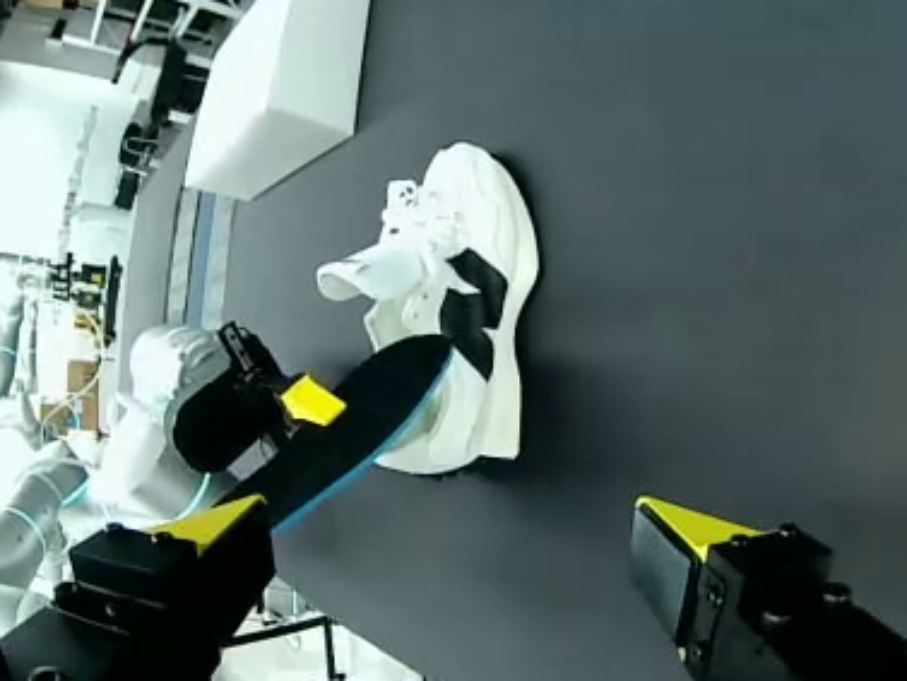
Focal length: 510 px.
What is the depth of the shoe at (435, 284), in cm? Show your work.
Physical span ~ 24.8 cm
Endpoints: (401, 183), (494, 456)
Apparent span = sqrt((494 - 401)**2 + (456 - 183)**2) = 288 px
Depth = focal length * physical span / apparent span = 510 * 24.8 / 288 = 43.9 cm
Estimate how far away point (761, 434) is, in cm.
28.0
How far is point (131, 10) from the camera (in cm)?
336.1
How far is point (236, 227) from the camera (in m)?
0.973
